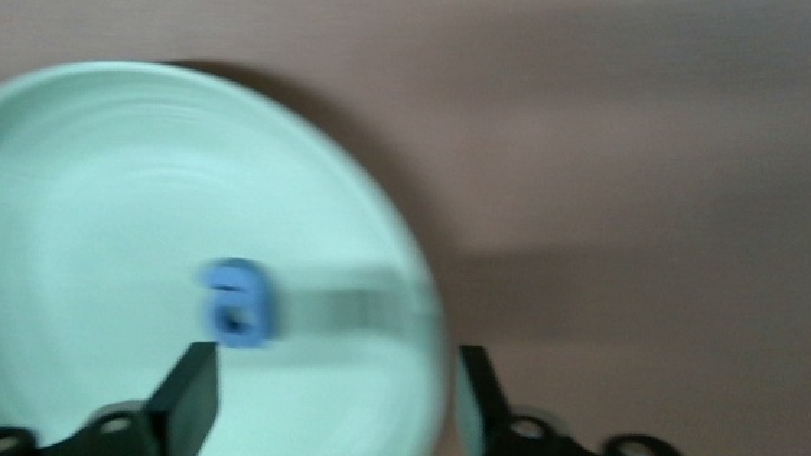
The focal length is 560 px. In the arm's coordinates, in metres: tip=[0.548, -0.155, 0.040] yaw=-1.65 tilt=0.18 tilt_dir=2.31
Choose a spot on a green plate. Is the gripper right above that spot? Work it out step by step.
Green plate: at (36, 254)
Where the gripper would land: (357, 320)
Error right in the picture ~ -0.127 m
Error up in the picture ~ 0.021 m
Picture right, in the arm's axes = (cos(yaw), sin(yaw)) = (cos(-1.65), sin(-1.65)) = (-0.079, -0.997)
Picture up, in the arm's axes = (-sin(yaw), cos(yaw)) = (0.997, -0.079)
Move = error right * picture right + error up * picture up = -0.127 * (-0.079, -0.997) + 0.021 * (0.997, -0.079) = (0.031, 0.125) m
Goal = tip + move = (0.548, -0.155) + (0.031, 0.125) = (0.579, -0.030) m
Length of the move = sqrt(0.031**2 + 0.125**2) = 0.129 m
Lined up (within 0.02 m)? 0.129 >= 0.02, so no
